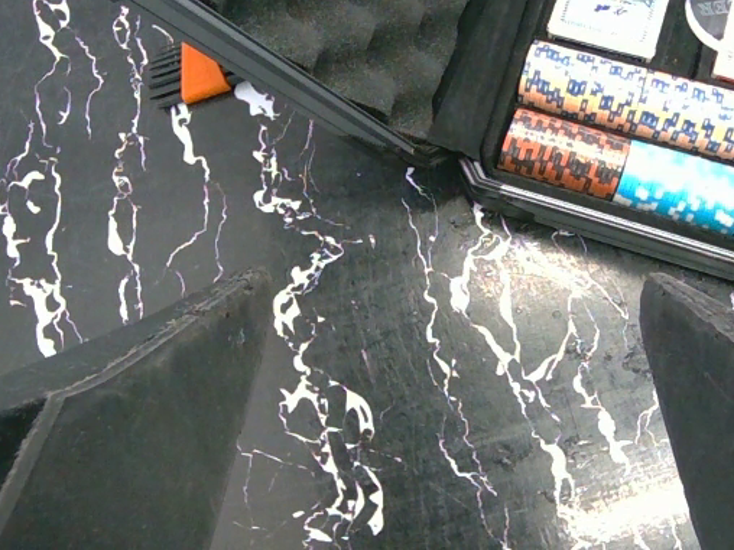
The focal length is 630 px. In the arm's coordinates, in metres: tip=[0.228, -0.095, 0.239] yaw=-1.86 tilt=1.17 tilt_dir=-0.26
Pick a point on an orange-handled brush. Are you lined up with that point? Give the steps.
Orange-handled brush: pixel (191, 77)
Where the gripper would land if lowered vertically: (483, 349)
Gap right in the picture ≈ -0.193 m
Gap up in the picture ≈ 0.177 m
Picture right, in the arm's axes = (cos(yaw), sin(yaw)) = (cos(-1.86), sin(-1.86)) = (-0.285, -0.958)
Picture up, in the arm's axes = (-sin(yaw), cos(yaw)) = (0.958, -0.285)
Move = gap right · picture right + gap up · picture up = -0.193 · (-0.285, -0.958) + 0.177 · (0.958, -0.285) = (0.225, 0.134) m
New position = tip + move = (0.228, -0.095) + (0.225, 0.134) = (0.453, 0.039) m
Length of the move = √(0.225² + 0.134²) = 0.262 m
Lined up (within 0.02 m)? 0.262 ≥ 0.02, so no
